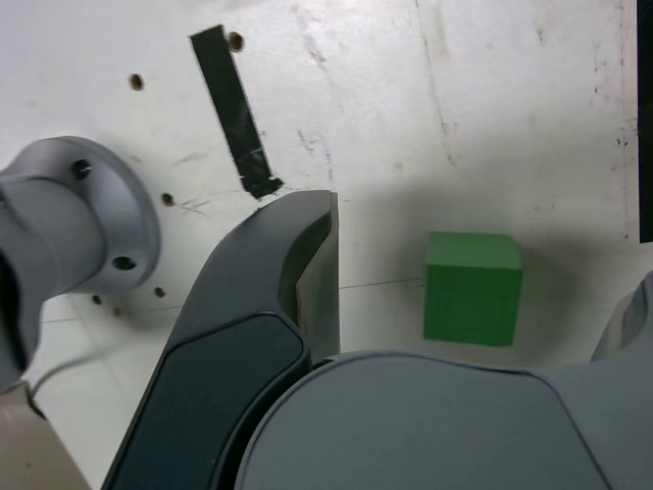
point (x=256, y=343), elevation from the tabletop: 15.2 centimetres
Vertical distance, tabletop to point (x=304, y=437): 16.7 centimetres
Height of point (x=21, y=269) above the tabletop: 7.8 centimetres
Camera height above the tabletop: 20.4 centimetres
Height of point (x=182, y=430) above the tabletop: 16.8 centimetres
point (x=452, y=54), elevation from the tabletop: 0.0 centimetres
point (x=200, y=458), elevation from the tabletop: 17.1 centimetres
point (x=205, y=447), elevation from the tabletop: 17.0 centimetres
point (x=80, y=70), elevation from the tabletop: 0.0 centimetres
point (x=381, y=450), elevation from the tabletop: 16.7 centimetres
